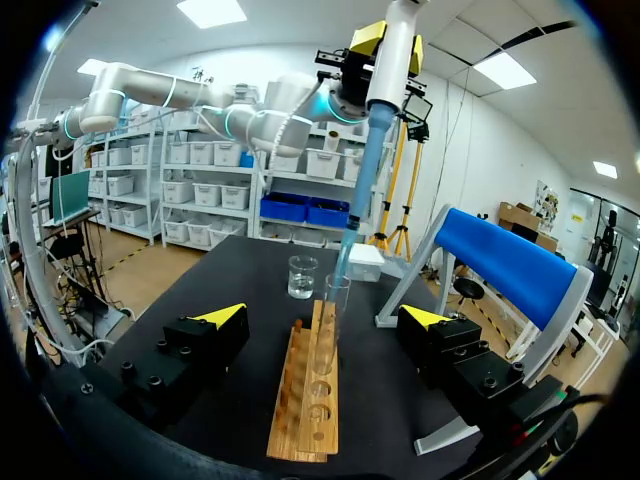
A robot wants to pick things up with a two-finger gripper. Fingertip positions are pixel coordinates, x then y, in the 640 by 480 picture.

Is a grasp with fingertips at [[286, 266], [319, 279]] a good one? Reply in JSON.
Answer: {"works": true}

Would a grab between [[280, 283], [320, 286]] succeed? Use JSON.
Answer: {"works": false, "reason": "slips"}

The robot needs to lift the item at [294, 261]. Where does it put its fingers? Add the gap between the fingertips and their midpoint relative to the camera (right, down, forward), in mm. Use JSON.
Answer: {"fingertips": [[284, 270], [320, 274]], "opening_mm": 83, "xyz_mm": [-50, 87, 472]}

